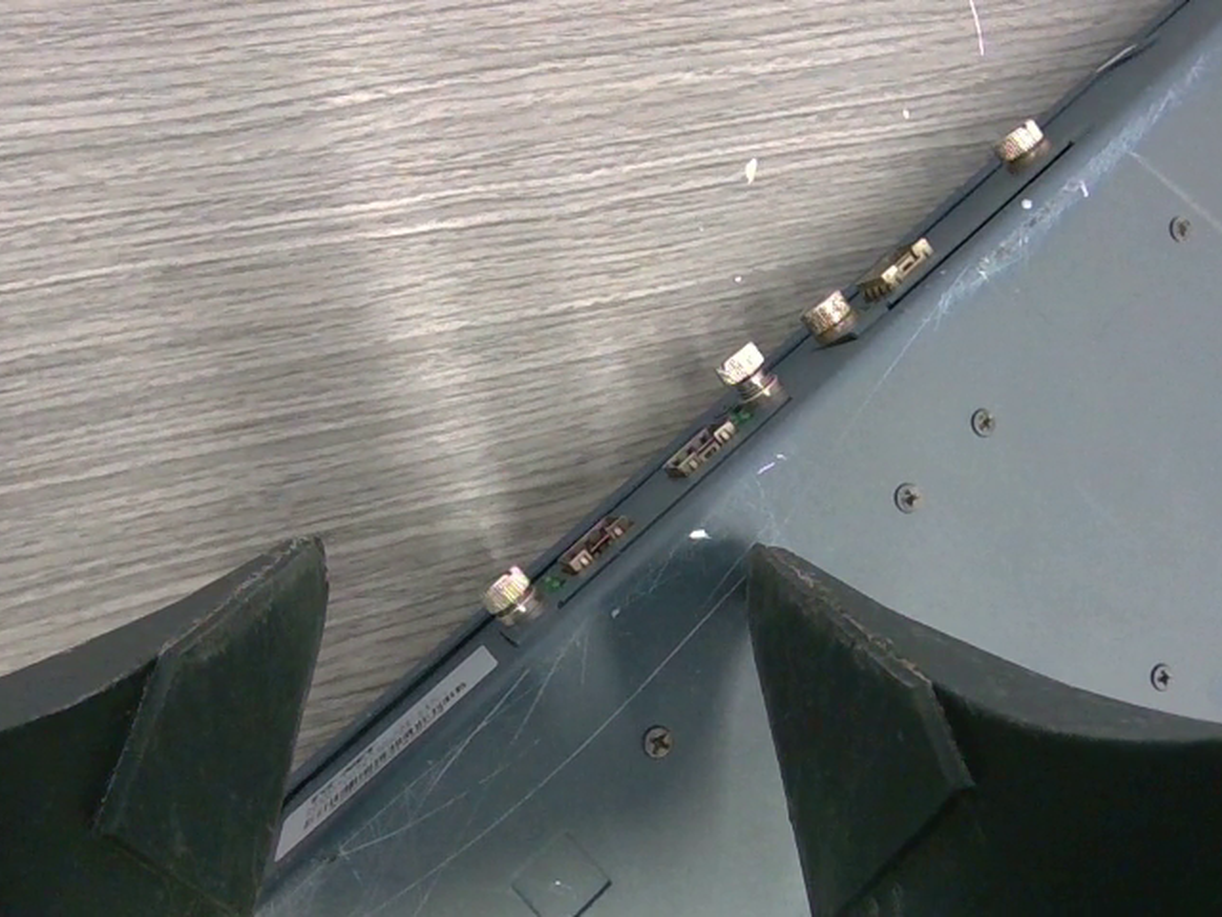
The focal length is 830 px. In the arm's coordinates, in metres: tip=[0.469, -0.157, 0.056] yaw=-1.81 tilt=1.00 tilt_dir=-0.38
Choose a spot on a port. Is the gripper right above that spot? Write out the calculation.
Port: at (611, 526)
Going straight down, the gripper lands at: (501, 561)
Error right in the picture: about 0.019 m
Error up in the picture: about 0.007 m
Picture right, in the arm's axes = (cos(yaw), sin(yaw)) = (cos(-1.81), sin(-1.81)) = (-0.237, -0.972)
Picture up, in the arm's axes = (-sin(yaw), cos(yaw)) = (0.972, -0.237)
Move = error right * picture right + error up * picture up = 0.019 * (-0.237, -0.972) + 0.007 * (0.972, -0.237) = (0.002, -0.020) m
New position = tip + move = (0.469, -0.157) + (0.002, -0.020) = (0.471, -0.177) m
Distance to move = sqrt(0.002^2 + (-0.020)^2) = 0.02010 m
Lined up (within 0.02 m)? 0.02010 >= 0.02, so no
